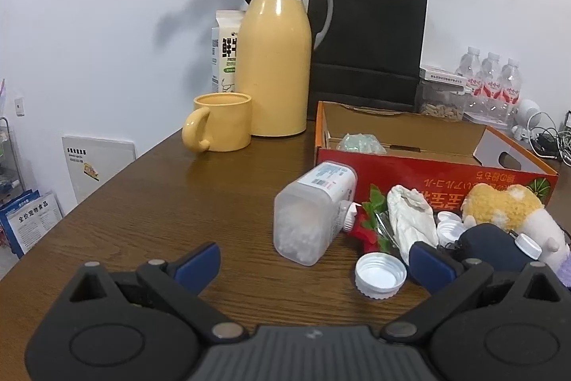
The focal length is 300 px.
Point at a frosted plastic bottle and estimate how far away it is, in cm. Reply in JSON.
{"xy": [309, 209], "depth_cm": 22.6}
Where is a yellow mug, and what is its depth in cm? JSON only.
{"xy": [219, 123], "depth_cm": 43.2}
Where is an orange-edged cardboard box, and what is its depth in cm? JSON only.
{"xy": [460, 152], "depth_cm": 53.2}
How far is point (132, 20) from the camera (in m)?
0.69
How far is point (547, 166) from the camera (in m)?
0.33
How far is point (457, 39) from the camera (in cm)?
65.2
